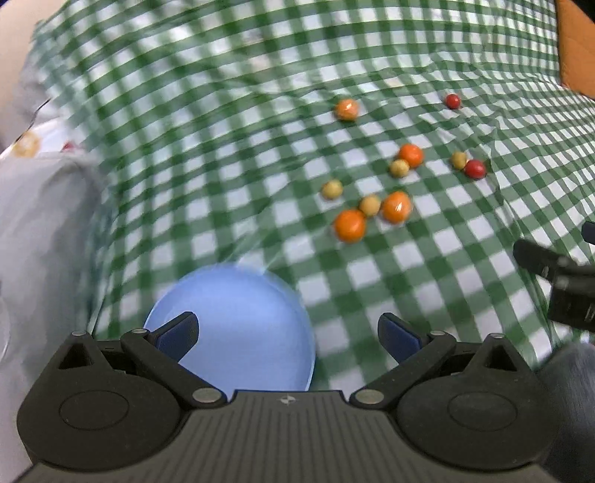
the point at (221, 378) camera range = 26.5 centimetres
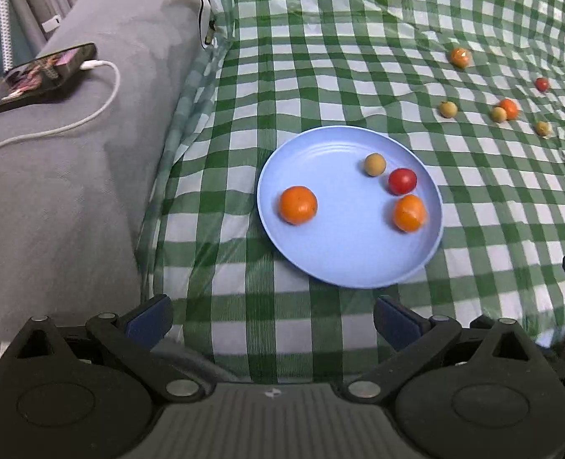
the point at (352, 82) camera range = 42.8 centimetres
